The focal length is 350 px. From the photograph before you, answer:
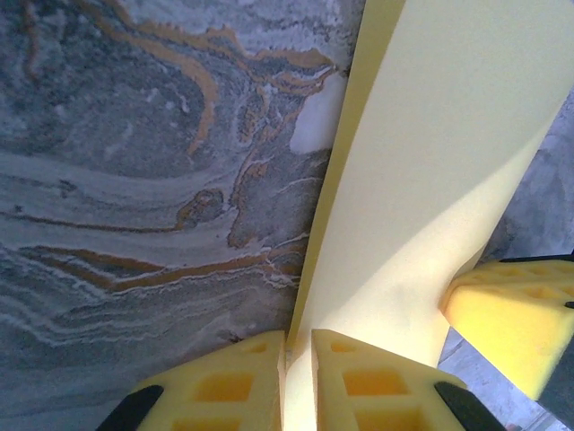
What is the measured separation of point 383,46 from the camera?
75mm

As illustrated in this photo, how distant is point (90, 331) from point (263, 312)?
0.04m

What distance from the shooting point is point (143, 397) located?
6.1 cm

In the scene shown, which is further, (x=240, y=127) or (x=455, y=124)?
(x=455, y=124)

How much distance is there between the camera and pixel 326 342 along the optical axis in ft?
0.26

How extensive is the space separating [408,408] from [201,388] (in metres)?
0.04

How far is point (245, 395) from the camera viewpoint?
0.07 meters

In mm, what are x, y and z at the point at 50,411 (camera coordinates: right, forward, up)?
(-44, 64, -36)

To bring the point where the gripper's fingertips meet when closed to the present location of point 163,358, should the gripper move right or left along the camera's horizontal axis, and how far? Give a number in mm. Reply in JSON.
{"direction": "left", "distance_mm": 29}

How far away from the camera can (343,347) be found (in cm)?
7.9

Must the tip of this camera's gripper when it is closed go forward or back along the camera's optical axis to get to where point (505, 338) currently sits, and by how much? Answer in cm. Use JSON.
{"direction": "forward", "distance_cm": 2.9}

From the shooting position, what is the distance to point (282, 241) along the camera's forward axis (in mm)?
82

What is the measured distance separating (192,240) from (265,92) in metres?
0.03

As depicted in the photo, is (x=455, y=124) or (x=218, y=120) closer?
(x=218, y=120)

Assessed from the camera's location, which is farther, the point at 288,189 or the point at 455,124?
the point at 455,124

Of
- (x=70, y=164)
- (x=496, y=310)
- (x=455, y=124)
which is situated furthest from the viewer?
(x=496, y=310)

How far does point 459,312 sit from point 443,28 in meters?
0.10

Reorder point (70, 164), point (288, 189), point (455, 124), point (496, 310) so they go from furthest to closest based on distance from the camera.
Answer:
point (496, 310), point (455, 124), point (288, 189), point (70, 164)

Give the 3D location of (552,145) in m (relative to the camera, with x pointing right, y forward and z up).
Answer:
(0.113, 0.151, 0.030)

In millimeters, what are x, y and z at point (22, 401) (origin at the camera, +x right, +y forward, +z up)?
(-47, 61, -32)

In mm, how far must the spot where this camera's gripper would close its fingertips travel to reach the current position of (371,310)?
32

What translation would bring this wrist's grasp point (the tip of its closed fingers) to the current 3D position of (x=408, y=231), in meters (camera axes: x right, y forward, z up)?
(0.035, 0.015, 0.030)

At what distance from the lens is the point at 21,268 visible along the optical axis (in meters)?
0.05

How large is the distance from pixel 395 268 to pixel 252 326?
0.168ft

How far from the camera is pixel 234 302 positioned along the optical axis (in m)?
0.08

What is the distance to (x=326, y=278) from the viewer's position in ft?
0.31

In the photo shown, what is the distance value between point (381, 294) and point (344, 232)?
1.37 inches
